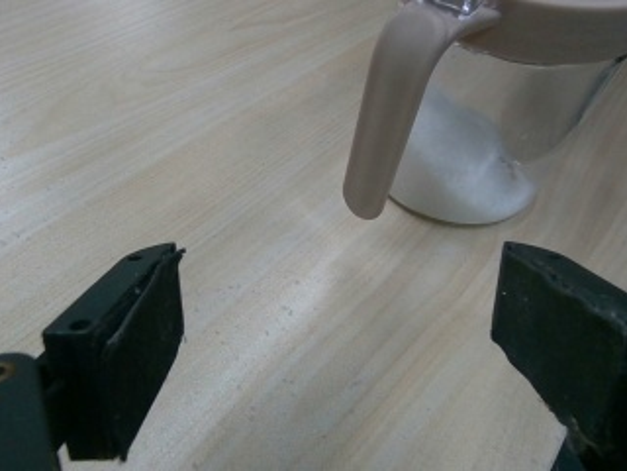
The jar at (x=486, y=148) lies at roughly 15.9 cm from the camera.
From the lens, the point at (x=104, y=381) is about 6.2 cm away.
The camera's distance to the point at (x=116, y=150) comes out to 20.0 cm.
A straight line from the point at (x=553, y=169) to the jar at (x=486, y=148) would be 7.7 cm long.
